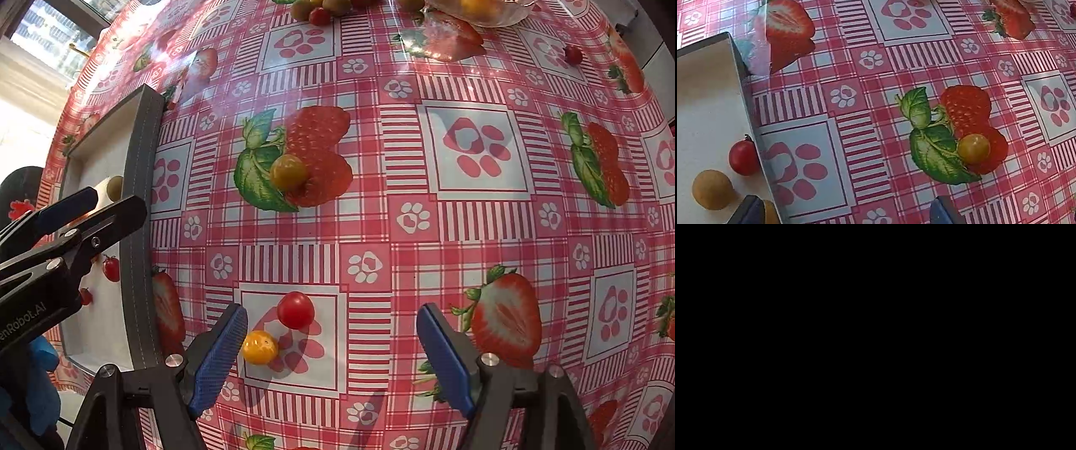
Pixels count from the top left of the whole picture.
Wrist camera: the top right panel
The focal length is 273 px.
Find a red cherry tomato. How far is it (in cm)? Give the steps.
Position in the image: (743, 158)
Edge pixels: (738, 141), (748, 176)
Size in pixels = √((748 − 738)² + (176 − 141)²) = 36 px
Physical size ≈ 2.3 cm
Distance = focal length × physical size / size in pixels = 273 × 2.3 / 36 = 17.4 cm
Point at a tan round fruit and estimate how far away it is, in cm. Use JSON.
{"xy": [712, 189], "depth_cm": 15.1}
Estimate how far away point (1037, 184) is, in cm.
18.6
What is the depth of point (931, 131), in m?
0.198
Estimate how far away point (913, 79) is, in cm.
21.2
